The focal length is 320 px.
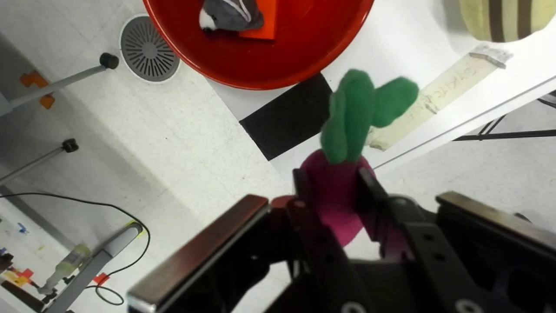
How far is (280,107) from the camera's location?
293 mm

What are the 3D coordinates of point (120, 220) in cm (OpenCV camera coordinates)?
(-79.0, 32.5, 160.8)

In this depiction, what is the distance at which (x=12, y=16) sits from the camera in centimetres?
124.5

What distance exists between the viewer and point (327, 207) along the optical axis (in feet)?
0.51

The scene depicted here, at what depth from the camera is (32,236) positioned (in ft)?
5.49

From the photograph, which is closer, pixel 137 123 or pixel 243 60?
pixel 243 60

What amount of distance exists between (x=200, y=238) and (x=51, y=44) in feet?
5.02

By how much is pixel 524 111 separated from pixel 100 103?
156.6 cm

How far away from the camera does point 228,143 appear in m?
1.31

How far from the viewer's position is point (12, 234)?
5.553 ft

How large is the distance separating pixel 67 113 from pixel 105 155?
236 mm

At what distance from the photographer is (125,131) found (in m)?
1.39

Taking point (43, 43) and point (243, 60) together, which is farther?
point (43, 43)

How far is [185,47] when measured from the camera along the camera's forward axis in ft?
0.78

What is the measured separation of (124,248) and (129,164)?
0.52 meters

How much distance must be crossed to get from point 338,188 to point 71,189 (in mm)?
1767

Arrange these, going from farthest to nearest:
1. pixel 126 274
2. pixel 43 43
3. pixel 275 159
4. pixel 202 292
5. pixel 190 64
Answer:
pixel 126 274 > pixel 43 43 > pixel 275 159 > pixel 190 64 > pixel 202 292

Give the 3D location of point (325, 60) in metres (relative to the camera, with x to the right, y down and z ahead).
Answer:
(0.033, -0.065, 0.217)

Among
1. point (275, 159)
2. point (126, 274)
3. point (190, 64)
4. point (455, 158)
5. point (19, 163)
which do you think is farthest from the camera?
point (126, 274)

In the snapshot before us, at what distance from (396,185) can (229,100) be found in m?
1.08

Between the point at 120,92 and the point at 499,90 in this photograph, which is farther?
the point at 120,92

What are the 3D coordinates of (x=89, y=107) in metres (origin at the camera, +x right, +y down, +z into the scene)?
(-0.805, -0.208, 1.366)

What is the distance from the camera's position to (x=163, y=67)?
1.22 meters
